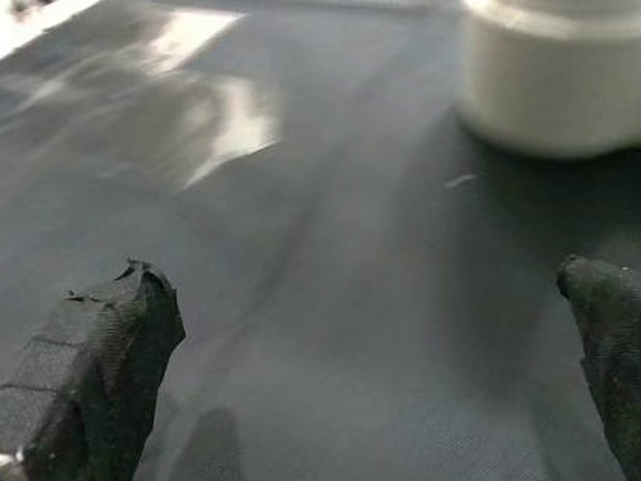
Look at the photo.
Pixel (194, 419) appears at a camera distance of 12.1 cm.
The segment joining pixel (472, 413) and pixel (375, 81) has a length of 13.6 cm.
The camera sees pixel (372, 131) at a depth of 19.5 cm.
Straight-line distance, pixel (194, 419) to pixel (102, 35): 19.5 cm.
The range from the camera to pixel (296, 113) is 20.5 cm.
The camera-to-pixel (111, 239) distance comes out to 16.3 cm.
